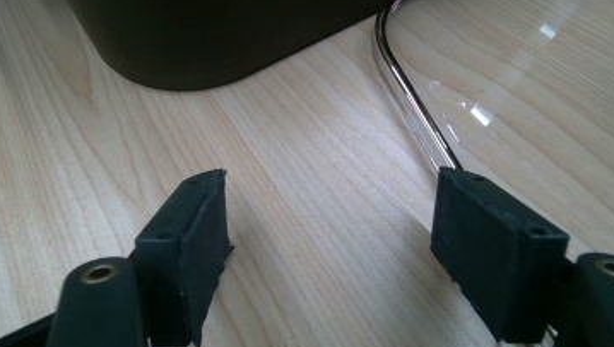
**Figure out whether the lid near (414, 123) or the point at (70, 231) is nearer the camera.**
point at (70, 231)

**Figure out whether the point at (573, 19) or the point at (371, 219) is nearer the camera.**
point at (371, 219)

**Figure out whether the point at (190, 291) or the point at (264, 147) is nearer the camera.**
point at (190, 291)

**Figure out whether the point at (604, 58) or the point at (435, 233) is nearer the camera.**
point at (435, 233)

